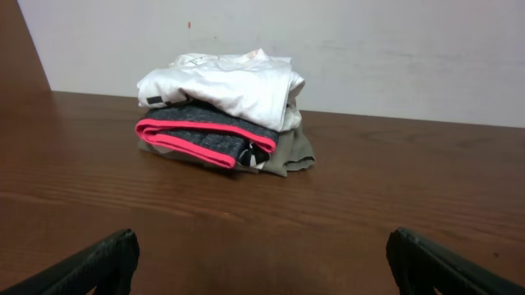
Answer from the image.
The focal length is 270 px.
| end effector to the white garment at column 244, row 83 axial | 11 in |
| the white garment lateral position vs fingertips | left by 1 in |
